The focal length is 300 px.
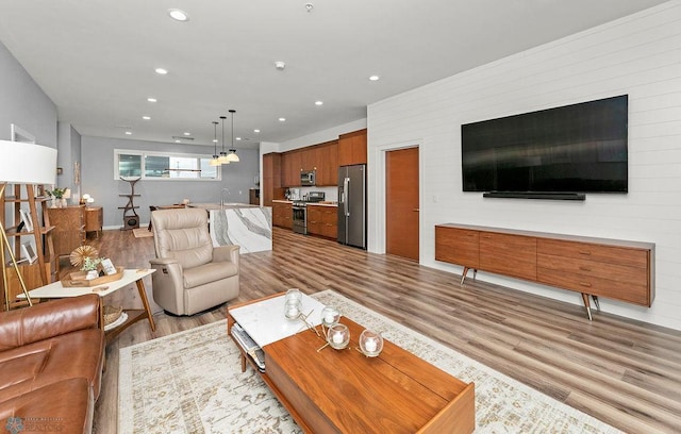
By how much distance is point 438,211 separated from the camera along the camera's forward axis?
4.72 meters

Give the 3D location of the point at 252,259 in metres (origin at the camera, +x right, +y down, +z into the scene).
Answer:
(-1.58, 0.76, 5.46)

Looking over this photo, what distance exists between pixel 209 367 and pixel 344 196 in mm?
4906

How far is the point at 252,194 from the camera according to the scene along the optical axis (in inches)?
454

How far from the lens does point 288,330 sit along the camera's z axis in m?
1.96

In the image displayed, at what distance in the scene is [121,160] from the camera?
954 cm

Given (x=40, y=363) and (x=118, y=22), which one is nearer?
(x=40, y=363)

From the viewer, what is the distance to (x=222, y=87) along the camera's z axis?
15.8 feet

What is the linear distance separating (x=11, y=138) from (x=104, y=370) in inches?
130

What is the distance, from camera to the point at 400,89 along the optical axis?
195 inches

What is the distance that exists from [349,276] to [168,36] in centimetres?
359

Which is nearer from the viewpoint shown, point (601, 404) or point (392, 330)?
point (601, 404)

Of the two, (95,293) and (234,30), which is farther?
(234,30)

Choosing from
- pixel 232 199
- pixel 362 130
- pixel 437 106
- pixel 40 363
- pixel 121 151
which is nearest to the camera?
pixel 40 363

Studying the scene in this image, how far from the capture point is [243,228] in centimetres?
593

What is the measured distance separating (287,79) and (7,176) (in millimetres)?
3428

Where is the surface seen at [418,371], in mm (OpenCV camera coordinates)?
(376, 745, 1462)

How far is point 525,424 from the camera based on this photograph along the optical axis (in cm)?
164

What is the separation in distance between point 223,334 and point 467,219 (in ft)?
11.4

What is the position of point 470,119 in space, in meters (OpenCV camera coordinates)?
(1.81, -1.35, 4.22)

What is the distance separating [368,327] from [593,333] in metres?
1.97

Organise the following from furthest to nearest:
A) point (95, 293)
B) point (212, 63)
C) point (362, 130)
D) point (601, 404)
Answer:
point (362, 130)
point (212, 63)
point (95, 293)
point (601, 404)

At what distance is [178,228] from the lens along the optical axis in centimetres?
351
